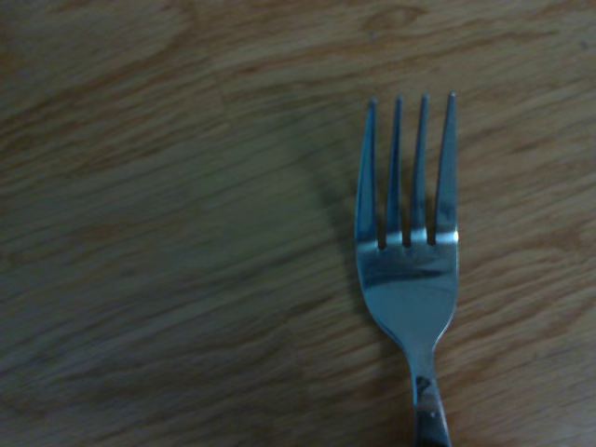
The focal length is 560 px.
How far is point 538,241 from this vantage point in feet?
0.499

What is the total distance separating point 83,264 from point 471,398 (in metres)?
0.110

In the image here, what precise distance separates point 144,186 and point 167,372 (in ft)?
0.165

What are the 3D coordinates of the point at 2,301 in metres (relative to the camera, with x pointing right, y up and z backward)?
(-0.081, -0.020, -0.150)

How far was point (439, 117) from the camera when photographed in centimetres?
15.4

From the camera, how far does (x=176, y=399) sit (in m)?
0.149

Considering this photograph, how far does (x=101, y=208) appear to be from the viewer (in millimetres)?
152

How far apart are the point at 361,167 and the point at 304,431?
7.2 centimetres

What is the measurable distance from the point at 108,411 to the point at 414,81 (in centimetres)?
12.1

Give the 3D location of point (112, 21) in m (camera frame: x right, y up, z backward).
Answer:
(-0.054, 0.057, -0.156)

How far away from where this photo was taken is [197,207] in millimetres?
152

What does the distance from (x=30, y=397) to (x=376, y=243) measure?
0.100m

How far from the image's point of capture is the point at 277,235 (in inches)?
5.98

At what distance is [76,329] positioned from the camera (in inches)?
5.91

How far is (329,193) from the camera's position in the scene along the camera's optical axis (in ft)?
0.502

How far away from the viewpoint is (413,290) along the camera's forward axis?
0.144 meters

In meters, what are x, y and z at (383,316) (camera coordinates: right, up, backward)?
(0.020, -0.023, -0.144)
